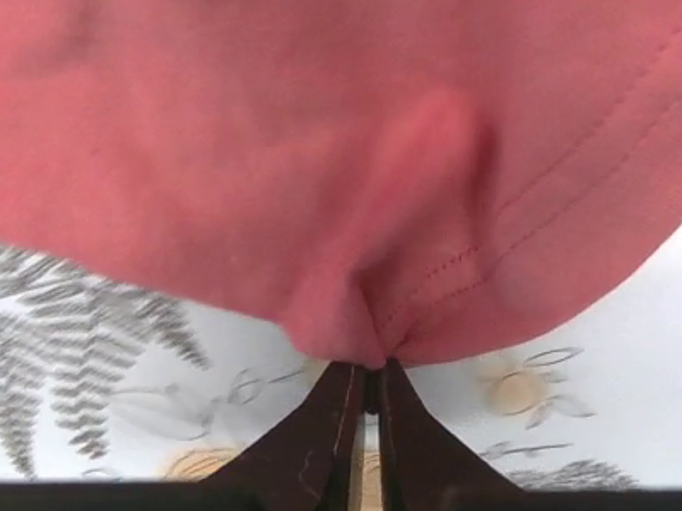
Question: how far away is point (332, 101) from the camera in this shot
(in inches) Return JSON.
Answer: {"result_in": 5}

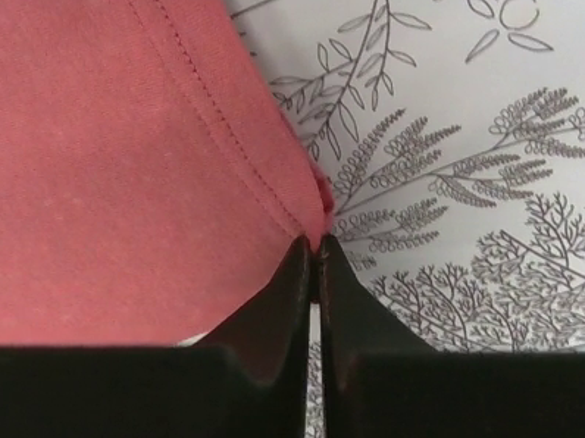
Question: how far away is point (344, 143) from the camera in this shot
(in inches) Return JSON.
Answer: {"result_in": 5}

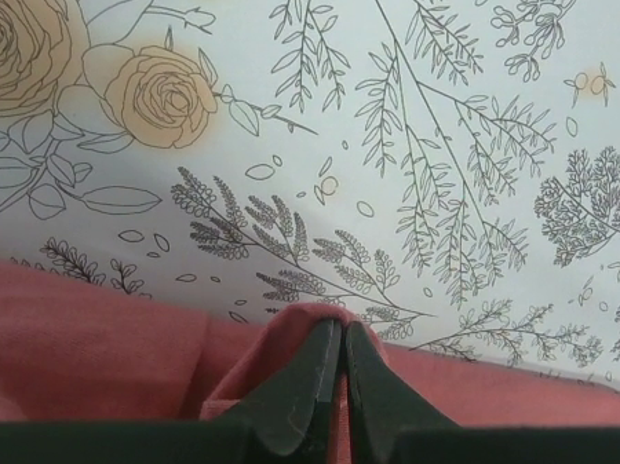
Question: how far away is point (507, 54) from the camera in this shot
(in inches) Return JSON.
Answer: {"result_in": 7}

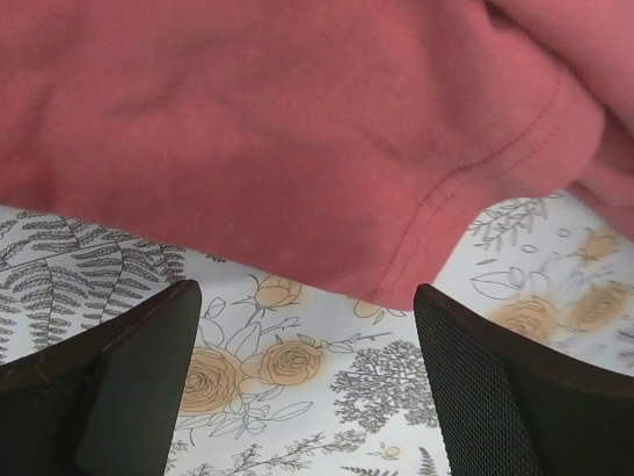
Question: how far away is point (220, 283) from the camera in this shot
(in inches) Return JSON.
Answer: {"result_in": 7}

